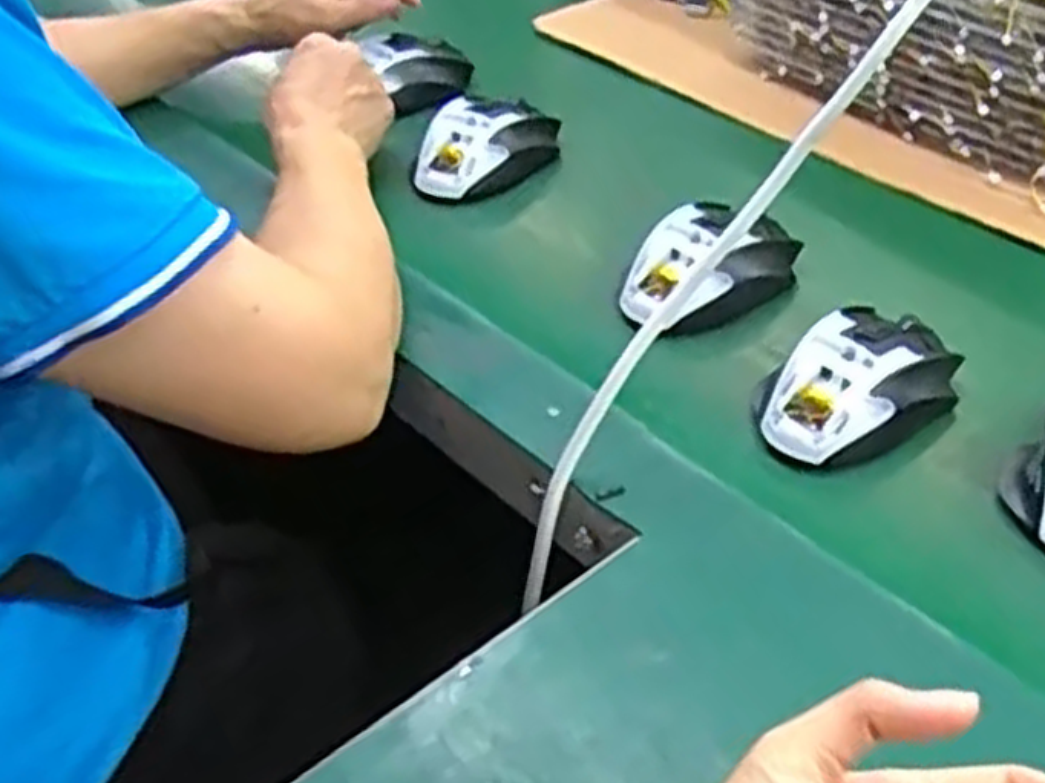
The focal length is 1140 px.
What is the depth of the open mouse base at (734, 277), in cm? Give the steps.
Endpoints: (626, 272), (794, 272)
Real span ≈ 9.5 cm
Span in the image = 794 - 626 = 168 px
Depth = focal length · real span / span in the image = 1140 · 9.5 / 168 = 64.5 cm
